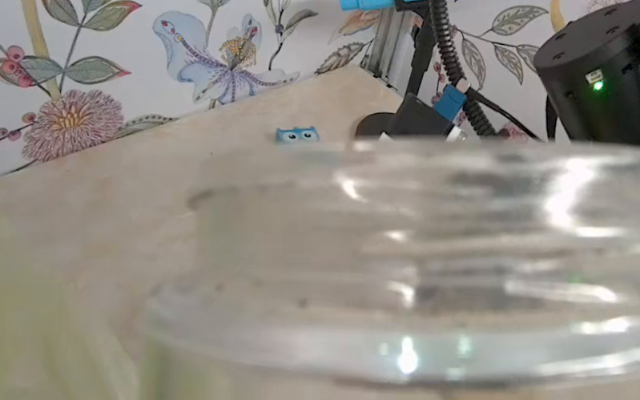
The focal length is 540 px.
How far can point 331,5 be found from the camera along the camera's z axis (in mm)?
763

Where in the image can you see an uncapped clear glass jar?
[446,292]

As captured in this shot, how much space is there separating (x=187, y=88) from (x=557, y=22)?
0.480 metres

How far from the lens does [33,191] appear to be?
0.567 m

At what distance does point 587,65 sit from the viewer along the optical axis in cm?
20.5

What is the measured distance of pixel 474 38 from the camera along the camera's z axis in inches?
30.67

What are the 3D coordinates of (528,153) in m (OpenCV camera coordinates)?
(0.026, -0.005, 0.064)

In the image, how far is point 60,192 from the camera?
22.46 inches

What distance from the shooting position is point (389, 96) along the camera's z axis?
81.4 centimetres

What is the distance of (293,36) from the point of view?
74.7cm

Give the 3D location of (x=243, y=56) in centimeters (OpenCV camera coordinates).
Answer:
(-8.5, -16.8, 70.4)

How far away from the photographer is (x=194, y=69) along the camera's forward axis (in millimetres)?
662
